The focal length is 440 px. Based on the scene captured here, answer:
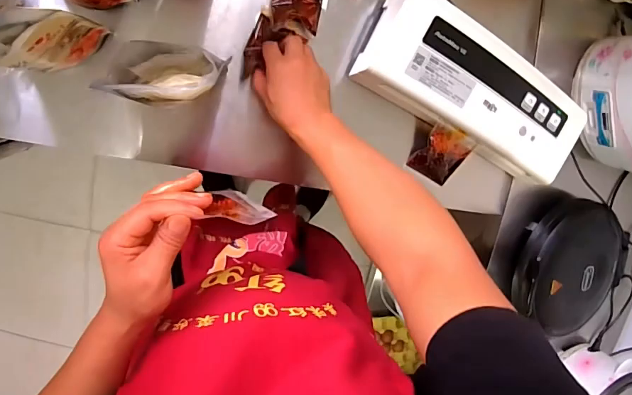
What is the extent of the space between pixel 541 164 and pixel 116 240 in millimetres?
628

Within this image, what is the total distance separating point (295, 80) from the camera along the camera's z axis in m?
0.503

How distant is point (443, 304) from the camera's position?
12.62 inches

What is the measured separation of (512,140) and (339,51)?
29.8cm

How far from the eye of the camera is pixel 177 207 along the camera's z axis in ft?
1.102

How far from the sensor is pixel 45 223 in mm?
1259

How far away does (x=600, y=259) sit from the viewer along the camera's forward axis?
2.456 feet

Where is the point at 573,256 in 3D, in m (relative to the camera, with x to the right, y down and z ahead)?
(0.498, 0.118, 0.733)

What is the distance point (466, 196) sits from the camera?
2.708 feet

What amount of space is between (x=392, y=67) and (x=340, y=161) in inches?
6.77

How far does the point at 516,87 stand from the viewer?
0.576m

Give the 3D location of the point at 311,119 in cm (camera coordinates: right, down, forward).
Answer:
(-0.5, -9.0, 49.9)

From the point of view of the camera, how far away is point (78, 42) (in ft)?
1.466

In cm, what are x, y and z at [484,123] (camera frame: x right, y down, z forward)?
(24.7, -10.5, 59.8)

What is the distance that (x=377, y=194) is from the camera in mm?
428

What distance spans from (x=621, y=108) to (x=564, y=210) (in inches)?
8.41

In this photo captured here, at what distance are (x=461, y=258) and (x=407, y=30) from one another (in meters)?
0.321
